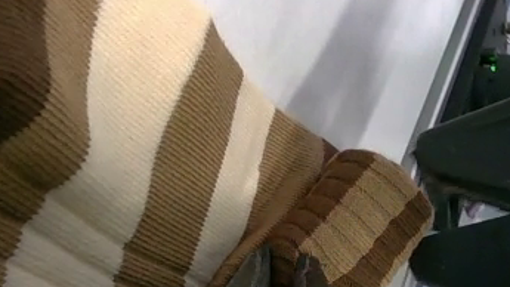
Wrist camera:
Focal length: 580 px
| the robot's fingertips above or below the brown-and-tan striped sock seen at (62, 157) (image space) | Below. |
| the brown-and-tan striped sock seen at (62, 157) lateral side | Left. |
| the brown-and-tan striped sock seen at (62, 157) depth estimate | 0.093 meters. |
